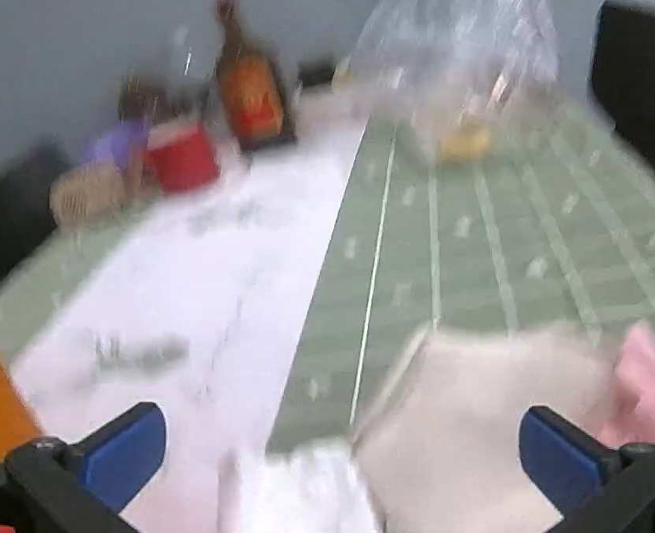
- The surface at (x=630, y=36) is how far from the camera, in metres? Use a full sentence.
- In this image, the depth of the surface at (x=630, y=36) is roughly 0.620 meters.
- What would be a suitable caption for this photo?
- A robot gripper reaches over a table with cloths, a bottle and a clear plastic bag.
- Tell me the distance from the viewpoint to the surface at (x=151, y=101). Use metres. Use a full sentence.
- The surface at (x=151, y=101) lies at roughly 0.952 meters from the camera.
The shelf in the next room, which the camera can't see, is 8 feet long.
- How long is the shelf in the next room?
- The shelf in the next room is 8 feet long.
- How far does the camera sit from the beige cloth at (x=471, y=410), in metres? Use a full sentence.
- In camera coordinates, the beige cloth at (x=471, y=410) has a depth of 0.253 meters.
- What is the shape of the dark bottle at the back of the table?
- It has a wide body that tapers up to a narrow neck.
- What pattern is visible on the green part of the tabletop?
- It has pale straight lines with small light marks between them.
